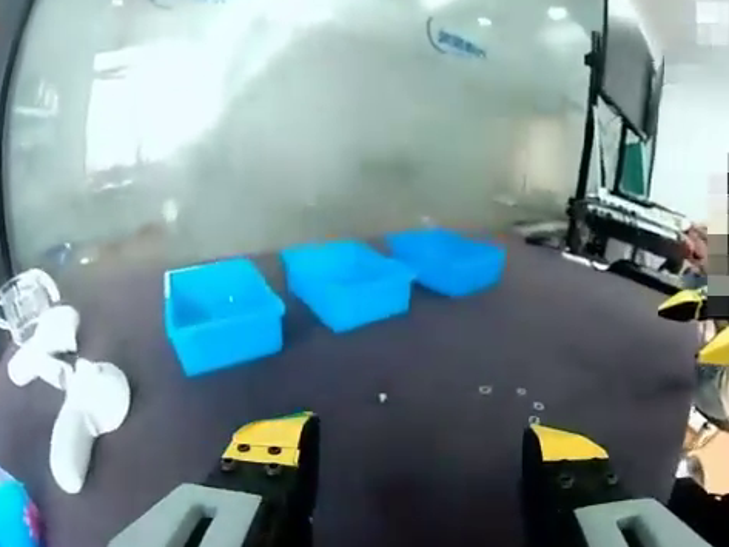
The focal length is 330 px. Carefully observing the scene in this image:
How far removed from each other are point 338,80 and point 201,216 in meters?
0.38

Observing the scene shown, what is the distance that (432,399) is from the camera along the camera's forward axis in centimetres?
26.2

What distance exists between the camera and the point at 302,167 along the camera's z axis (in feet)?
2.07

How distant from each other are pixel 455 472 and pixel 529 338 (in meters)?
0.22

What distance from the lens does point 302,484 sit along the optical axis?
0.07m

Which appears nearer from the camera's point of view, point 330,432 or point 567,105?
point 330,432

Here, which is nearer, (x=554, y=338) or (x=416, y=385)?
(x=416, y=385)

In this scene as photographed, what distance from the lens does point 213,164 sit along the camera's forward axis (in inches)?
20.83

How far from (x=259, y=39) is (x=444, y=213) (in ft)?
2.18

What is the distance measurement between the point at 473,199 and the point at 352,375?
806 mm

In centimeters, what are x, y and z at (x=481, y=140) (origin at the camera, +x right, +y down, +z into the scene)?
(33.5, -39.9, 87.4)

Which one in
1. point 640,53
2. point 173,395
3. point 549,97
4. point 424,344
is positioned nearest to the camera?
point 173,395

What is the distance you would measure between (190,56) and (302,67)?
225 millimetres

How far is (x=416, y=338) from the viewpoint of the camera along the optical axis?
1.161 ft

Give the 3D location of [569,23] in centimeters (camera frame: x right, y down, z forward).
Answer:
(83.3, -113.6, 91.5)

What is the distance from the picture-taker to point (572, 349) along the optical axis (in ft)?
1.06

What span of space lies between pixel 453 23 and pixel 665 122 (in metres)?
3.61

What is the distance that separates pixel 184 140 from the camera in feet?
1.58

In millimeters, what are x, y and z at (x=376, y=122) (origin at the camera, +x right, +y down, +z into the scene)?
(18, -337, 679)

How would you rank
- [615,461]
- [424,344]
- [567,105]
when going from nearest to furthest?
[615,461]
[424,344]
[567,105]

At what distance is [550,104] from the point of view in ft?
3.32

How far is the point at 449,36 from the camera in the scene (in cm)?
67.5
